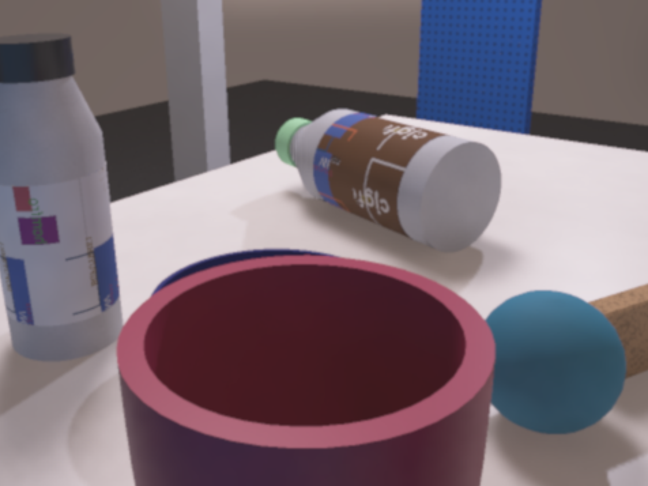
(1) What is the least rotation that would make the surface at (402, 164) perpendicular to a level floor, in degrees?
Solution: 37
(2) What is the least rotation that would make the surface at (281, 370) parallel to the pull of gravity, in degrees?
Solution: 3
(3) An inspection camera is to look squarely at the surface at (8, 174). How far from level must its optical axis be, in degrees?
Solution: 0
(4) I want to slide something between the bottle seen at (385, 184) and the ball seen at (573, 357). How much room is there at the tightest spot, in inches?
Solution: 4
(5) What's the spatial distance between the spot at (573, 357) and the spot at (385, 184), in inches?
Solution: 6
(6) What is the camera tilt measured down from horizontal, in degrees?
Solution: 22
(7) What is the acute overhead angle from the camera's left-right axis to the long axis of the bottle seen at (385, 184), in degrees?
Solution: 53
